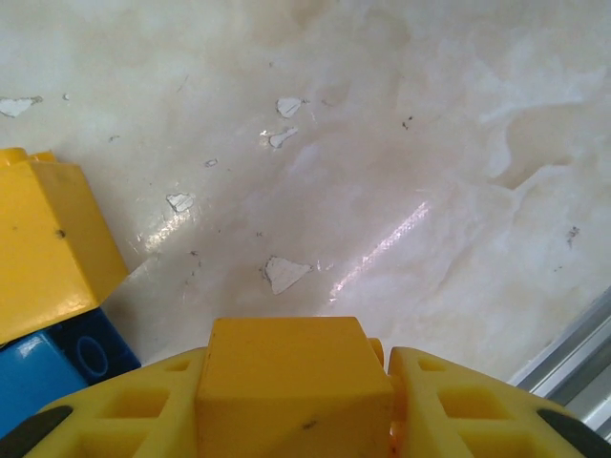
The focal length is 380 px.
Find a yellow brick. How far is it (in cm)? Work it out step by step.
Position in the image: (293, 386)
Opposite edges: (199, 387), (391, 387)
Size in pixels = 391 - 199 = 192 px
Actual size ≈ 3.8 cm
Distance from the camera = focal length × actual size / size in pixels = 380 × 3.8 / 192 = 7.5 cm
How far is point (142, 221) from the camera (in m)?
0.121
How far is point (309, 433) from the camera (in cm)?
7.2
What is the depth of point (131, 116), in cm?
11.6
